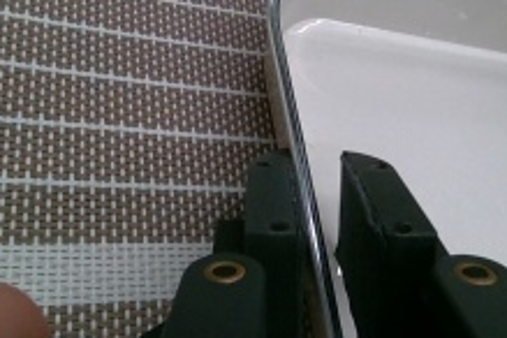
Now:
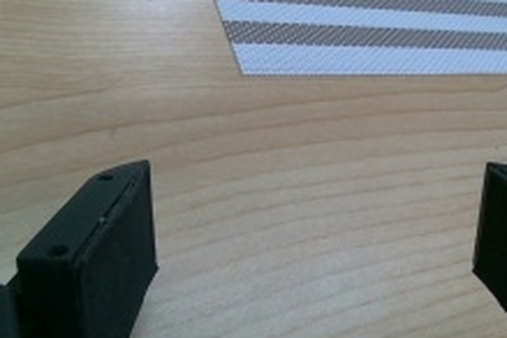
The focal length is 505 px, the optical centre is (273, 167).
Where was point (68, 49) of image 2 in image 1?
out of view
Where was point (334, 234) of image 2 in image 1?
out of view
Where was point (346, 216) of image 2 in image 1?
out of view
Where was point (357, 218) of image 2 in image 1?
out of view
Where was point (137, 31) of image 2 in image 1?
out of view
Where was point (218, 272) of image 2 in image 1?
out of view
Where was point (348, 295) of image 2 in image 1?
out of view
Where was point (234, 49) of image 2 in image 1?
out of view
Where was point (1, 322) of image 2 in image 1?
on the gripper
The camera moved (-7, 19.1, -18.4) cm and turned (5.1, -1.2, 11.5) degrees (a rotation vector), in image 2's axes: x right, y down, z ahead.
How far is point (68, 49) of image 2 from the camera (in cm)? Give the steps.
In image 1: out of view, so can't triangulate
Estimated depth: about 14.6 cm
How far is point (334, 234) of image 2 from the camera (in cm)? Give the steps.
In image 1: out of view, so can't triangulate
Estimated depth: about 14.0 cm
